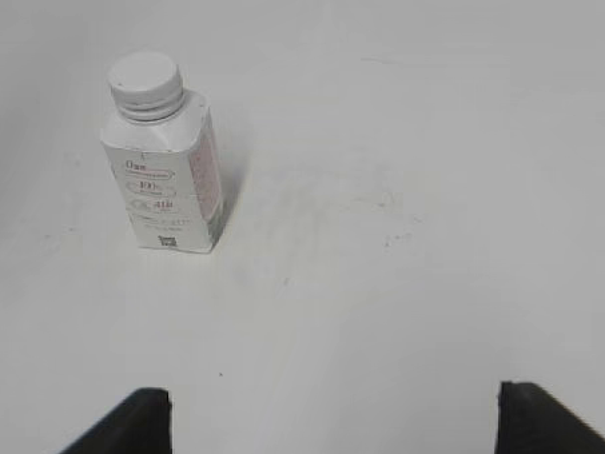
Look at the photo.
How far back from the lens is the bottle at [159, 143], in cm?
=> approximately 37.3 cm
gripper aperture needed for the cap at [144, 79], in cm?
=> approximately 3.7 cm
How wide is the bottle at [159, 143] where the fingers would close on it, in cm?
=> approximately 6.3 cm
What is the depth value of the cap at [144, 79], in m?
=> approximately 0.359 m
